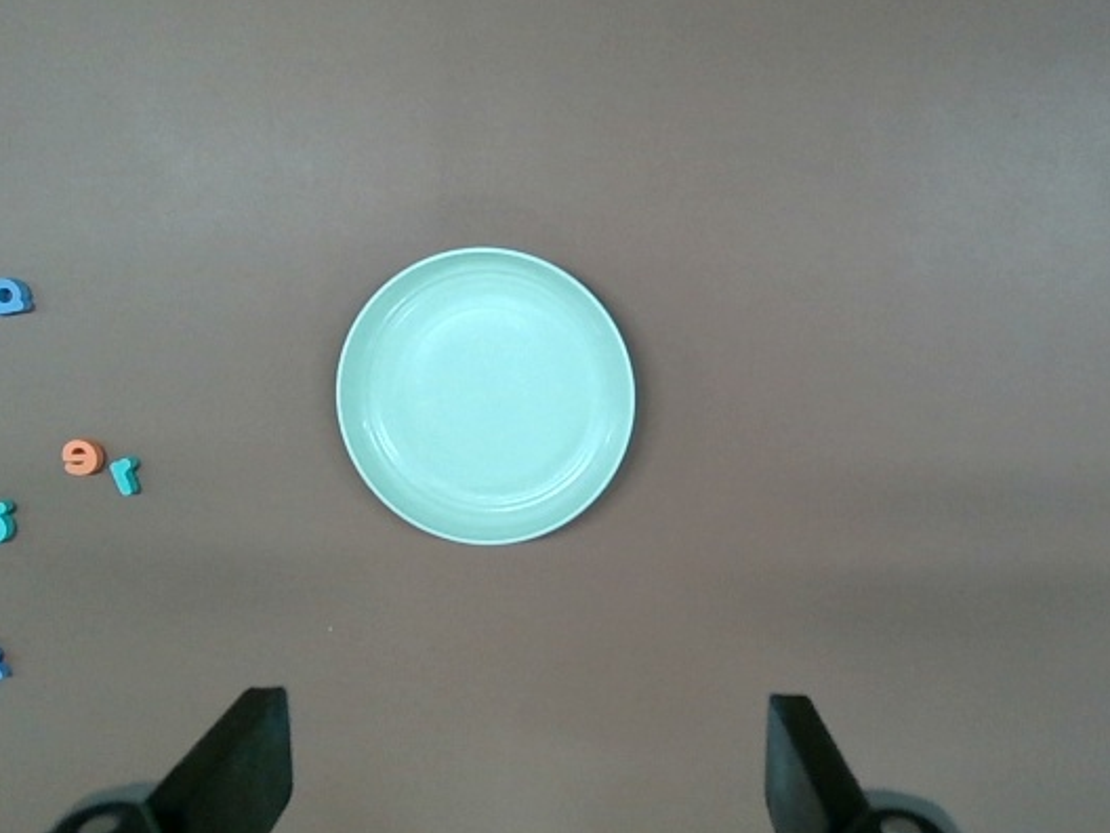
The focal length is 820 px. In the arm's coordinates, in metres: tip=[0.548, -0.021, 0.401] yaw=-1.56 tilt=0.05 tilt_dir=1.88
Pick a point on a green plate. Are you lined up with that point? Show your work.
Green plate: at (484, 375)
Spot straight below the gripper: (595, 428)
Offset right in the picture ~ -0.076 m
Offset up in the picture ~ 0.036 m
Picture right, in the arm's axes = (cos(yaw), sin(yaw)) = (cos(-1.56), sin(-1.56)) = (0.011, -1.000)
Picture up, in the arm's axes = (-sin(yaw), cos(yaw)) = (1.000, 0.011)
Move = offset right * picture right + offset up * picture up = -0.076 * (0.011, -1.000) + 0.036 * (1.000, 0.011) = (0.035, 0.076) m
Target = tip + move = (0.548, -0.021) + (0.035, 0.076) = (0.583, 0.055) m
Distance to move = sqrt(0.035**2 + 0.076**2) = 0.084 m
Lined up (within 0.02 m)? 0.084 >= 0.02, so no
